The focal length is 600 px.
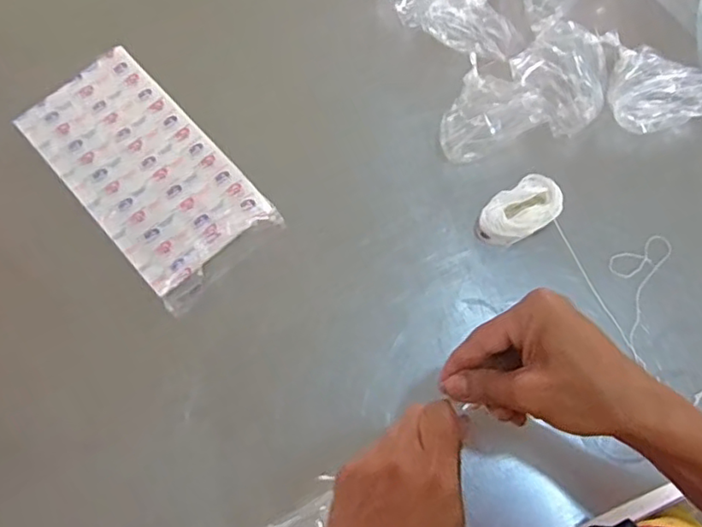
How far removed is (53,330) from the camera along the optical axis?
2.303ft

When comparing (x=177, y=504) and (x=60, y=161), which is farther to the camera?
(x=60, y=161)

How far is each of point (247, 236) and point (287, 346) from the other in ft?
0.420

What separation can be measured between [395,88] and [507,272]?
282 mm

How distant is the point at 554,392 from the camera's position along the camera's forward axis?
32.8 centimetres

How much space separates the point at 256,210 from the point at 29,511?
366 mm

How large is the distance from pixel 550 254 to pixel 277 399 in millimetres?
329

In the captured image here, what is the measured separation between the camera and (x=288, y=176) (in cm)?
72.9

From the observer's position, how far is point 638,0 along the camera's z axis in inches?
28.61

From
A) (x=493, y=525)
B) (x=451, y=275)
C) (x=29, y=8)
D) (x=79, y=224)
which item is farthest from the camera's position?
(x=29, y=8)

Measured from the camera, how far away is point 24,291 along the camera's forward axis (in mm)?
723

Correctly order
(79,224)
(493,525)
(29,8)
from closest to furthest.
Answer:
1. (493,525)
2. (79,224)
3. (29,8)

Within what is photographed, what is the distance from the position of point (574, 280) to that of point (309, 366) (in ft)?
0.981

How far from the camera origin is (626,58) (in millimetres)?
666

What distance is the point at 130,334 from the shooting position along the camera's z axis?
68.6cm

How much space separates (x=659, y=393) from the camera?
32.3 cm

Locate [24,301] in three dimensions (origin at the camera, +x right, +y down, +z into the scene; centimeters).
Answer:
(-34.7, 3.8, 72.0)

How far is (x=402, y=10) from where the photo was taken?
745 mm

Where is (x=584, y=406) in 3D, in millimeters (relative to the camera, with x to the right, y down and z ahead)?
(130, 79, 323)

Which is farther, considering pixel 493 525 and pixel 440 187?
pixel 440 187

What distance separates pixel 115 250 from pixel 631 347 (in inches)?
22.67

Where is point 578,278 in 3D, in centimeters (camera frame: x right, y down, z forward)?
(24.8, 1.6, 62.4)

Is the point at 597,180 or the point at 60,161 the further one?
the point at 60,161
